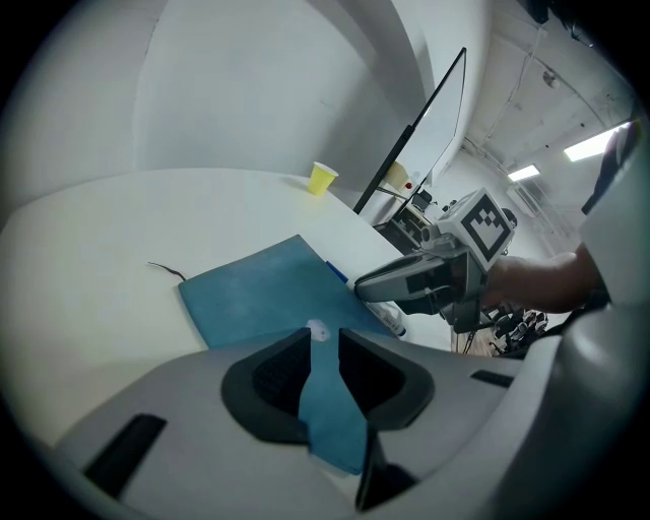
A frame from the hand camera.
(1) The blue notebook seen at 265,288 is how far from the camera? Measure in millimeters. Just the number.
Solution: 147
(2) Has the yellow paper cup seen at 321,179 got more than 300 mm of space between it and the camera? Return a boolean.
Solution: true
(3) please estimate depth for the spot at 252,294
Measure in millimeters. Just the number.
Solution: 136
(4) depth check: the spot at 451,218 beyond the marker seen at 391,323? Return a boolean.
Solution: false
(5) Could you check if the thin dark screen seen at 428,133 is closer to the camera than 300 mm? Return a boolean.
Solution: false
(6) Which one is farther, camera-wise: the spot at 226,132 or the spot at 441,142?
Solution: spot at 441,142
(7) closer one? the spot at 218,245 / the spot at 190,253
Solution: spot at 190,253
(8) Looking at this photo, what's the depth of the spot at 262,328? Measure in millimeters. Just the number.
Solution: 124
